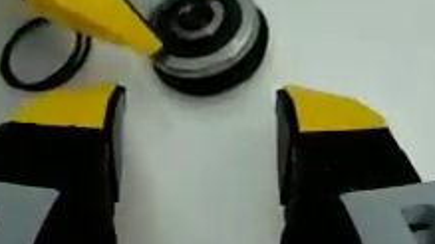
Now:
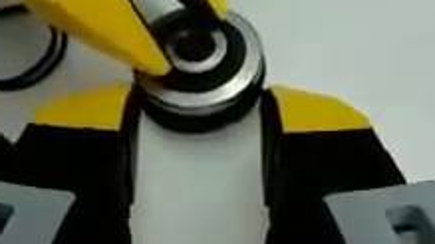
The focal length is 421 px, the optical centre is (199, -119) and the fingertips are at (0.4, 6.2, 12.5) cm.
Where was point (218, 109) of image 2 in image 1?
[223, 69]
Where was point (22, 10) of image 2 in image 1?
[46, 20]
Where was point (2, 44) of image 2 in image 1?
[34, 51]
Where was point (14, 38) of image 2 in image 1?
[43, 44]
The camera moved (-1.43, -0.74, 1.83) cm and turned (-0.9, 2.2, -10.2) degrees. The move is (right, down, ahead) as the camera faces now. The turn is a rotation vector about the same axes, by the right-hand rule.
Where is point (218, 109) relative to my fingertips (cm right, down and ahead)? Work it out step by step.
Match in image 1: (223, 69)
Lens distortion: too large to triangulate
Depth by eye: about 11.1 cm
Right of the camera: about 0.6 cm
Down from the camera: about 6.7 cm
From the fingertips = (right, down, depth) - fingertips = (0.6, 6.7, 11.1) - (0.4, 6.2, 12.5) = (0.2, 0.5, -1.4) cm
Between the fingers? yes
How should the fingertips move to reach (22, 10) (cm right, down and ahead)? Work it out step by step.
Match in image 1: (46, 20)
Lens distortion: too large to triangulate
Depth by eye: about 17.0 cm
Right of the camera: about -7.9 cm
Down from the camera: about 5.8 cm
From the fingertips = (right, down, depth) - fingertips = (-7.9, 5.8, 17.0) - (0.4, 6.2, 12.5) = (-8.3, -0.4, 4.5) cm
Between the fingers? no
